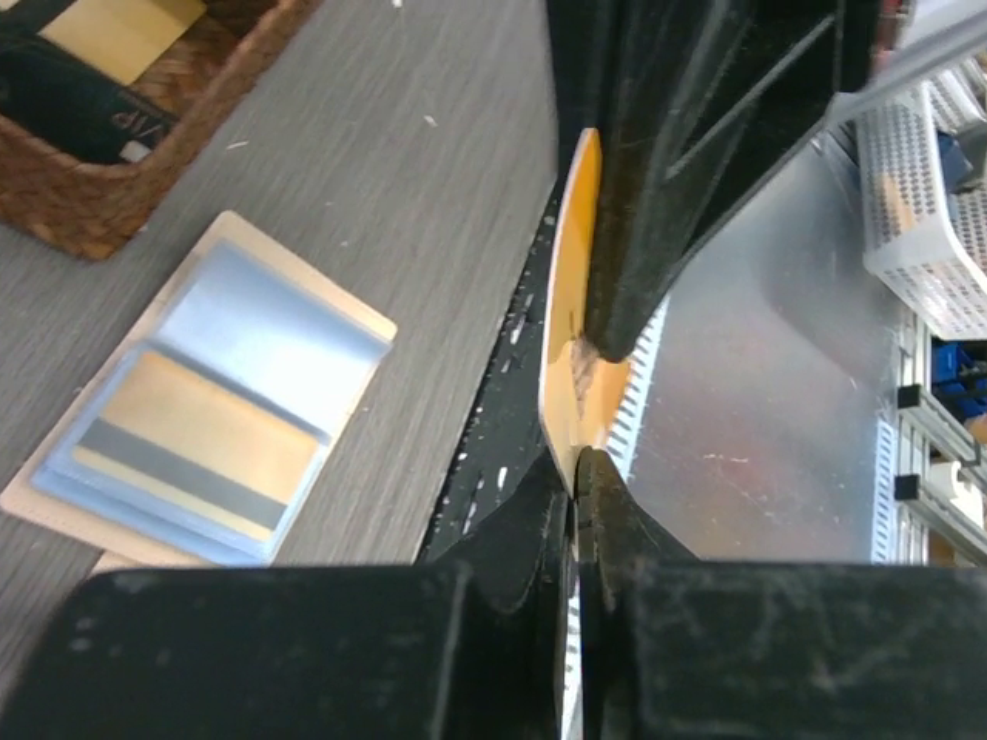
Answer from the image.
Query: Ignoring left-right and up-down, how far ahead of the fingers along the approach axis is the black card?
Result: approx. 18.6cm
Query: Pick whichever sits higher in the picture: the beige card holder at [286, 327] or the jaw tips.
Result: the beige card holder at [286, 327]
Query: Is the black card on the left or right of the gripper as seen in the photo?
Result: left
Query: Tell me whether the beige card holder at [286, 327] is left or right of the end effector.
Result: left
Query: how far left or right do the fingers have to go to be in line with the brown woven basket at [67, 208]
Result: 19.4cm to the left
